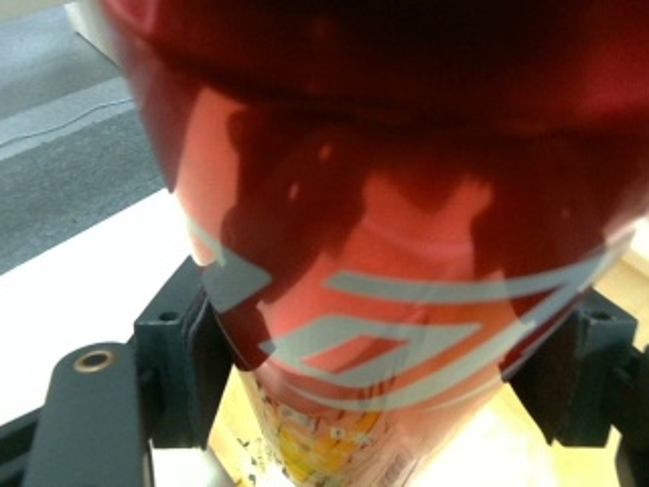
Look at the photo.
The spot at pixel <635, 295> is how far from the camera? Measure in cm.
15.7

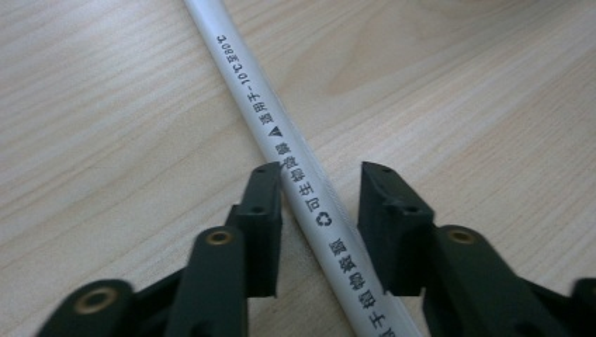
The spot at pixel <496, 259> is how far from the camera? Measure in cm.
6.1

